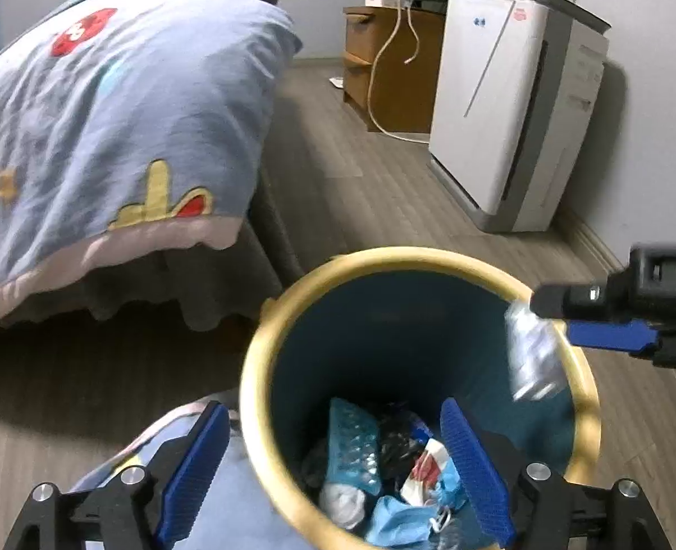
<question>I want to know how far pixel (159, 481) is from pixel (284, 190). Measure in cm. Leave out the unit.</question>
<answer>87.9</answer>
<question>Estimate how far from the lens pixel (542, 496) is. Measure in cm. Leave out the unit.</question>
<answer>5.5</answer>
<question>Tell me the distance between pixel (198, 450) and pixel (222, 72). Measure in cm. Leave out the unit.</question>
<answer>21.7</answer>
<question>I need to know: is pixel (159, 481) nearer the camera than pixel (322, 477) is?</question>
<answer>Yep</answer>
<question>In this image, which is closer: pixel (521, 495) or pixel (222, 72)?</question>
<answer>pixel (521, 495)</answer>
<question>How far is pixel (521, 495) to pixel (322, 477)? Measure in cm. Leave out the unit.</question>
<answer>27.9</answer>
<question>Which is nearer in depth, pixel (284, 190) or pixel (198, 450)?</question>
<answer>pixel (198, 450)</answer>
